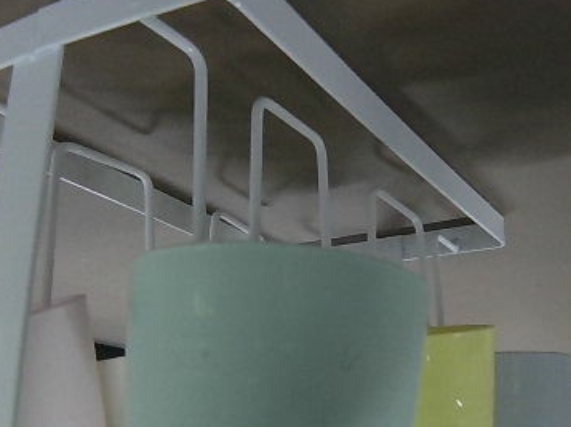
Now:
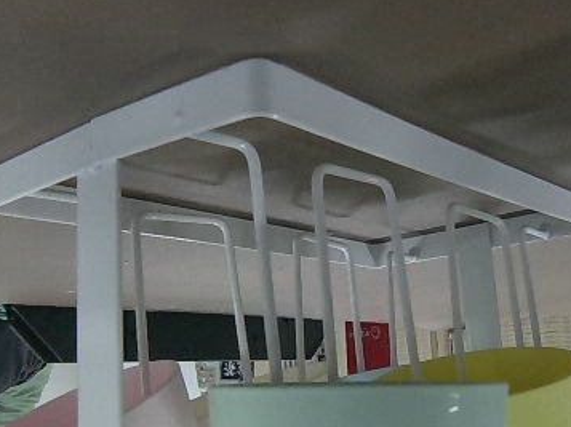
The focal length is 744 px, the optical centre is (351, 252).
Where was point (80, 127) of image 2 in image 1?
[25, 18]
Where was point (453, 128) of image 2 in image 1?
[390, 88]
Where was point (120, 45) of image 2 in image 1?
out of view
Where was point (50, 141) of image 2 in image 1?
out of view
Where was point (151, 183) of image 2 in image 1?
[80, 119]
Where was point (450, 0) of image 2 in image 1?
out of view
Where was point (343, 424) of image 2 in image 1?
[276, 278]
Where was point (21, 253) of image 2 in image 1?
out of view
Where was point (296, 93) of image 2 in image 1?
out of view
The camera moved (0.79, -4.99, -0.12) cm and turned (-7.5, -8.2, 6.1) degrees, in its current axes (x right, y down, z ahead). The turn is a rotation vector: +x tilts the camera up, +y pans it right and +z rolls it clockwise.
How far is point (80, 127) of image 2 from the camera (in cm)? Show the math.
In image 1: (25, 18)
Lens distortion: small
With the camera's turn undone = (25, 18) rotated by (7.5, 8.2, -6.1) degrees = (106, -47)
Parallax in y = -47 - 127 = -174 px
Pixels from centre = -47 - 252 = -299 px
Depth = (focal length * move down - pixels from centre * move ahead) / parallax = (744 * (-4.99) - (-299) * (-0.12)) / (-174) = (-3712.56 - 35.88) / (-174) = -3748.44 / (-174) = 21.5 cm
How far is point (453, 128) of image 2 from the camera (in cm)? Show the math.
In image 1: (390, 88)
Lens distortion: small
With the camera's turn undone = (390, 88) rotated by (7.5, 8.2, -6.1) degrees = (478, -31)
Parallax in y = -31 - 128 = -159 px
Pixels from centre = -31 - 252 = -283 px
Depth = (focal length * move down - pixels from centre * move ahead) / parallax = (744 * (-4.99) - (-283) * (-0.12)) / (-159) = (-3712.56 - 33.96) / (-159) = -3746.52 / (-159) = 23.6 cm
